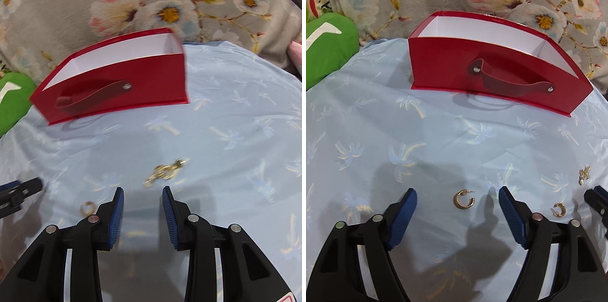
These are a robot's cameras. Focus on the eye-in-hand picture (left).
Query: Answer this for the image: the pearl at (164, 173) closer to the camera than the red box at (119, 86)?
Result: yes
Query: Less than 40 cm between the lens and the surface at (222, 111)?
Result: yes
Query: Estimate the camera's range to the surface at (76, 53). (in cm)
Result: 34 cm
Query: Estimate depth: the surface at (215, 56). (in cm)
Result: 33 cm
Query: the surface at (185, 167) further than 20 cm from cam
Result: no
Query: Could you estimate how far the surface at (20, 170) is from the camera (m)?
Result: 0.20 m
